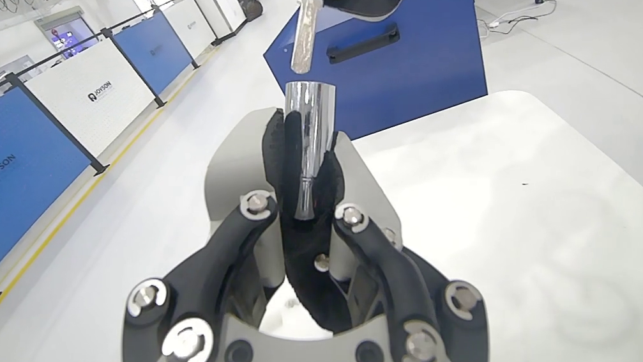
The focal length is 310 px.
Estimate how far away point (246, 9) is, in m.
7.148
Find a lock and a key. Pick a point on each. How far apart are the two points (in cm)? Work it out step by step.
Lock: pixel (311, 130), depth ≈ 11.2 cm
Key: pixel (304, 35), depth ≈ 12.0 cm
Difference in the image plane ≈ 3.8 cm
Depth difference = 12.0 - 11.2 = 0.8 cm
Straight-line distance = √(difference in the image plane² + depth difference²) = √(3.8² + 0.8²) = 3.9 cm
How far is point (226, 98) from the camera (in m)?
3.327
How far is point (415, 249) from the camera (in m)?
0.387
